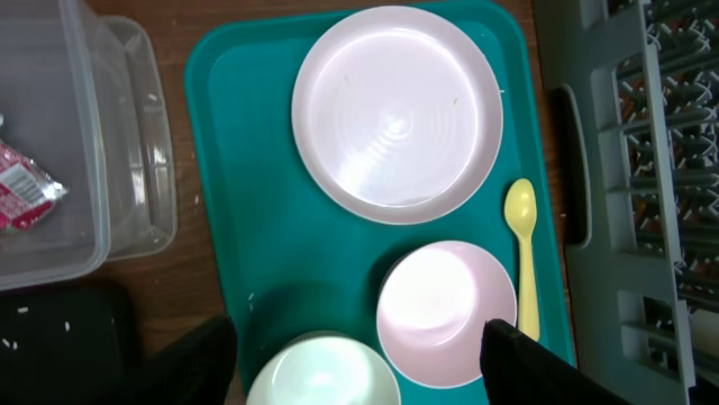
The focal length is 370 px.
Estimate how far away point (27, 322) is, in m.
0.283
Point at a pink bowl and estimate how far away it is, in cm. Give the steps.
Location: (447, 288)
Edge pixels: (403, 374), (483, 250)
Span in pixels = sqrt((483 - 403)**2 + (374 - 250)**2) = 148 px
True span ~ 12.7 cm
Depth = focal length * true span / span in pixels = 370 * 12.7 / 148 = 31.8 cm
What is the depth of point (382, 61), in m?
0.324
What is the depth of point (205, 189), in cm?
29.2
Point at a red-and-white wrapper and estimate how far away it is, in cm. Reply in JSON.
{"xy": [30, 192], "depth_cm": 27.1}
